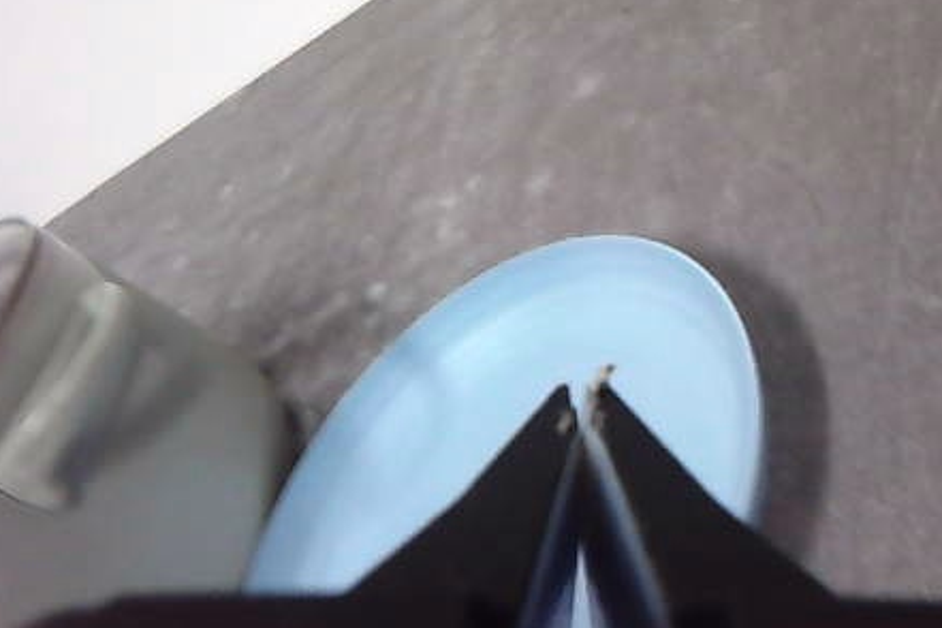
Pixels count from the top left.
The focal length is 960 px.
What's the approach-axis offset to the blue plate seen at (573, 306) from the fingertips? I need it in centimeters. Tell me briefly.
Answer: Still 20.5 cm.
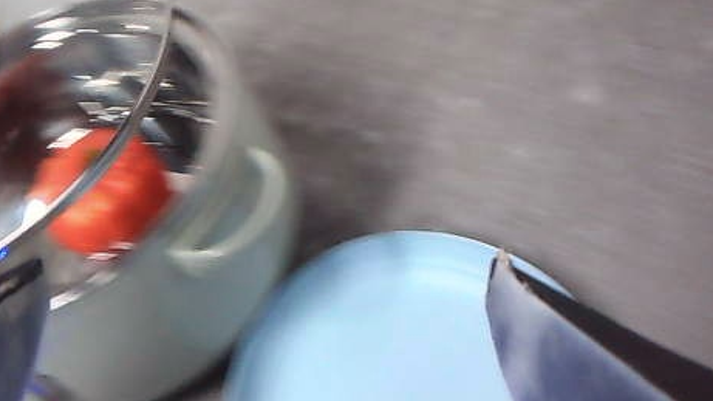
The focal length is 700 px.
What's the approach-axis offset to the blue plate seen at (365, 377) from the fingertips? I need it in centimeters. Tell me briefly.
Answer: Still 20.4 cm.
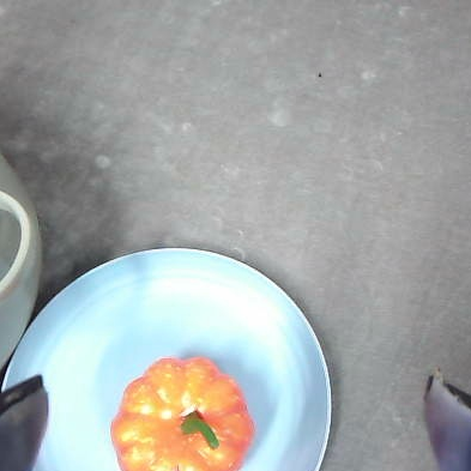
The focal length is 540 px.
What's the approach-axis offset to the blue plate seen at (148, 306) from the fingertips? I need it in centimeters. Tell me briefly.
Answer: Still 22.9 cm.
